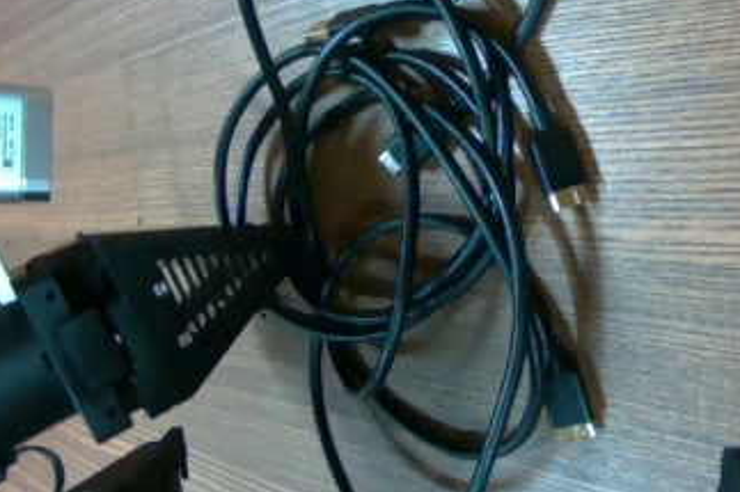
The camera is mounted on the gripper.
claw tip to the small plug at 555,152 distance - 0.17 m.
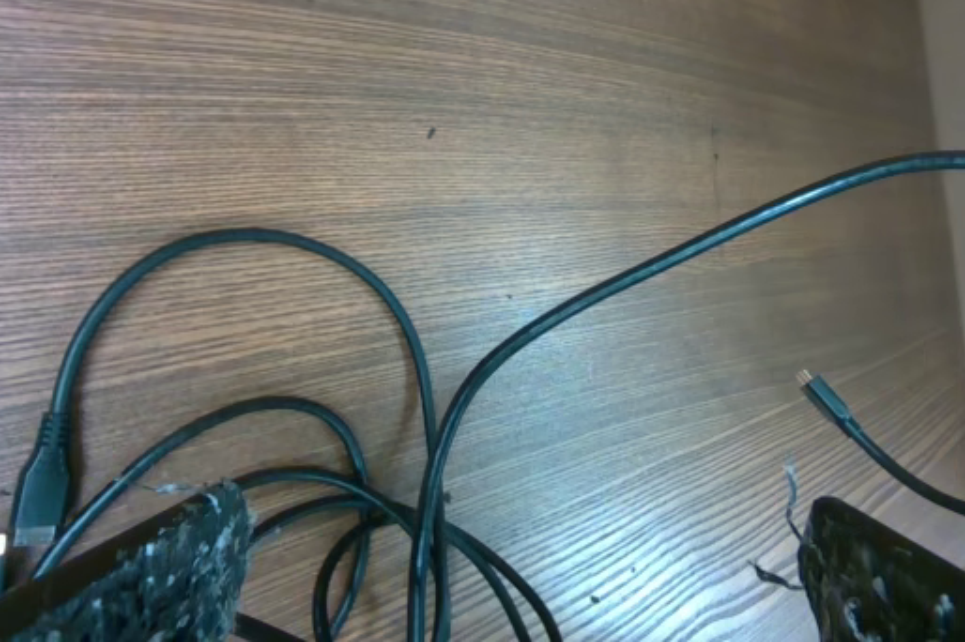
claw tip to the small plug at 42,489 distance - 0.20 m.
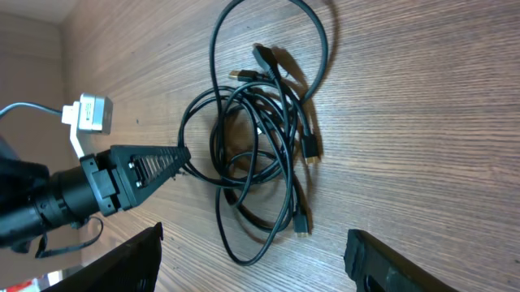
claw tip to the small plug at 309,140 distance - 0.17 m.
